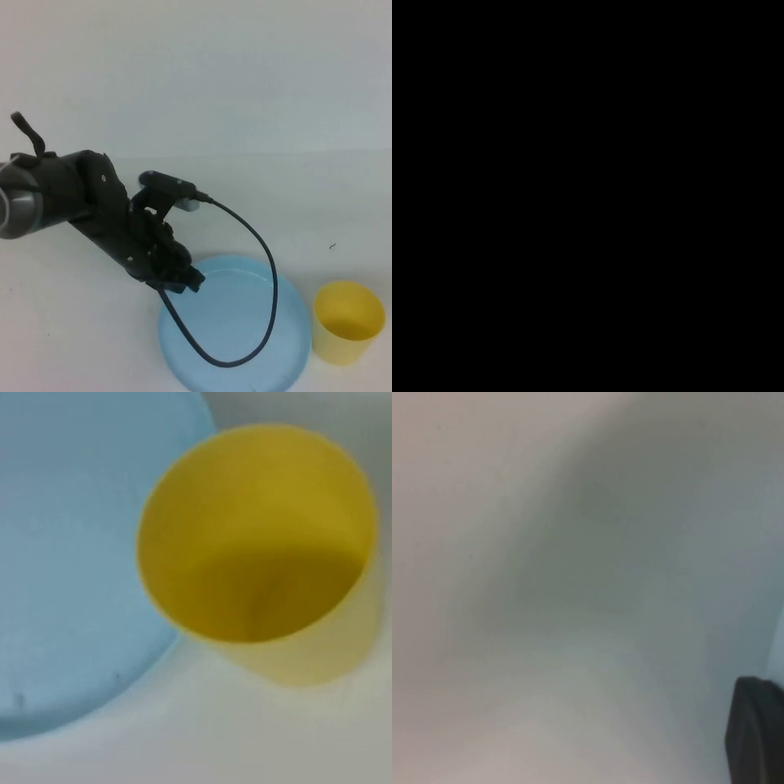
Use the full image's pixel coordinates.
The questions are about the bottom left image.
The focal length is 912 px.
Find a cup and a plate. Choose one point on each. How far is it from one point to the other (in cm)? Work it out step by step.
Cup: at (258, 530), depth: about 34.2 cm
Plate: at (0, 509), depth: about 40.6 cm
Gap across the image: about 11.6 cm
Depth gap = 40.6 - 34.2 = 6.4 cm
Total distance = sqrt(gap across the image^2 + depth gap^2) = sqrt(11.6^2 + 6.4^2) = 13.2 cm
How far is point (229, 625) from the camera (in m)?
0.35
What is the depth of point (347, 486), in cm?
30.5
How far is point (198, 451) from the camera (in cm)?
29.5
